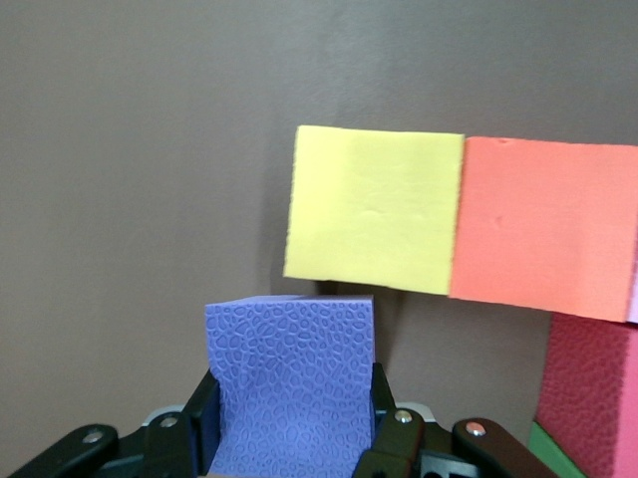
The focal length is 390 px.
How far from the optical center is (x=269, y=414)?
13.0cm

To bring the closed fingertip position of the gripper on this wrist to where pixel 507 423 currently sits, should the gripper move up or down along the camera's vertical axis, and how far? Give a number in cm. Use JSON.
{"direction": "down", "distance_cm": 3.4}

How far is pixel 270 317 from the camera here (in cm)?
13.3

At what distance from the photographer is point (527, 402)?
0.194m

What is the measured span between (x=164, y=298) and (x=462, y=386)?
171 mm

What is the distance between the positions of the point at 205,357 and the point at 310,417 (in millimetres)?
112

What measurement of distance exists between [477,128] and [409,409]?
0.146 meters

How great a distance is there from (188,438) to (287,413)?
0.035 m

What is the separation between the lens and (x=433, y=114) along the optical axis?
0.201 m

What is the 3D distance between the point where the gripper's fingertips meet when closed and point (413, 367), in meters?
0.069

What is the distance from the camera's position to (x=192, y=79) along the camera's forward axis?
0.725 ft

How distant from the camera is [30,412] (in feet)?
0.784

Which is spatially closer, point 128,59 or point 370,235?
point 370,235

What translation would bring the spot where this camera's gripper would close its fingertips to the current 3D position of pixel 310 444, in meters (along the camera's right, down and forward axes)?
(0.007, 0.008, -0.036)

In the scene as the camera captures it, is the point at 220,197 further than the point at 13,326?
No

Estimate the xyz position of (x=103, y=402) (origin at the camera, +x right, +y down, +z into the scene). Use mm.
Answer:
(-132, 98, 231)

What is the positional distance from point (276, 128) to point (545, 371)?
18.8 centimetres

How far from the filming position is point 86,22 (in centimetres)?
23.1

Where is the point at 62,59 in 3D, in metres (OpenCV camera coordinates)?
(-0.159, -0.111, 0.234)

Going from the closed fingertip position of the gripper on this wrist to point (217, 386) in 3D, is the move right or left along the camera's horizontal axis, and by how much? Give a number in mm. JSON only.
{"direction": "left", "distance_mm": 27}

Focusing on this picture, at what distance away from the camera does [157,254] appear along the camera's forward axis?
0.225 m

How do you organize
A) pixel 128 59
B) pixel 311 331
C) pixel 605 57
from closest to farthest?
pixel 311 331 → pixel 605 57 → pixel 128 59

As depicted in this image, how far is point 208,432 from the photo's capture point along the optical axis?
0.129 metres

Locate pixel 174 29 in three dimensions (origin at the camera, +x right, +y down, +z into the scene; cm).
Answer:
(-8.5, -12.3, 22.2)

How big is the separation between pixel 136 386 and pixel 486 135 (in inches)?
9.56

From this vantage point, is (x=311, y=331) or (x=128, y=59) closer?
(x=311, y=331)

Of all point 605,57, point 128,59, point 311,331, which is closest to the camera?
point 311,331
